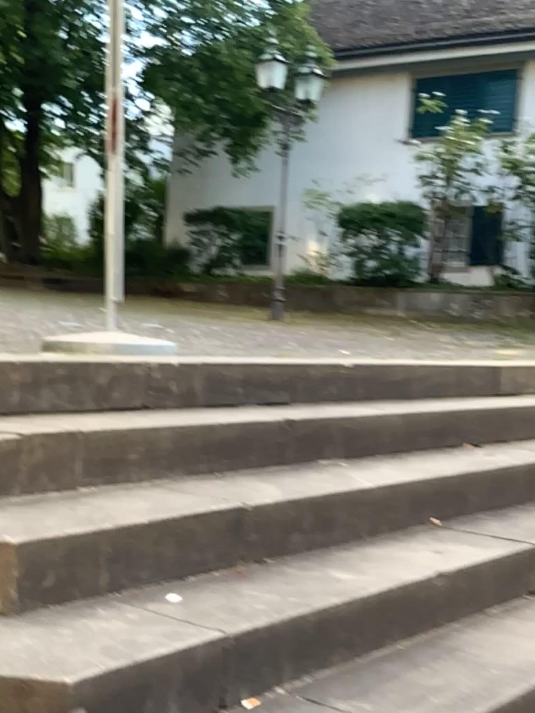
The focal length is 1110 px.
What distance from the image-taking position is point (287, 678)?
7.12ft

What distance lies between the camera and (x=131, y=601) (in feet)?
6.96

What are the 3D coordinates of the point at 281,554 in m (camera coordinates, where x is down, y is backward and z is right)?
(0.49, -2.70, 0.04)

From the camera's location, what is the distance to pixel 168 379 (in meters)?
3.32

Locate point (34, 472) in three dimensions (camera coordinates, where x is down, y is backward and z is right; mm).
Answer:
(271, -2556, -548)

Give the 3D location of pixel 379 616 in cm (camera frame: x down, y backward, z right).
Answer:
(59, -252, 26)

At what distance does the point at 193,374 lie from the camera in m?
3.44

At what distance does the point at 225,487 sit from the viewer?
2.87 m

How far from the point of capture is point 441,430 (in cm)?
414

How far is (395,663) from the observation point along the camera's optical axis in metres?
2.40

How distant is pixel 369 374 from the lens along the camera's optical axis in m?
4.24

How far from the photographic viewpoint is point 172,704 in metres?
1.90
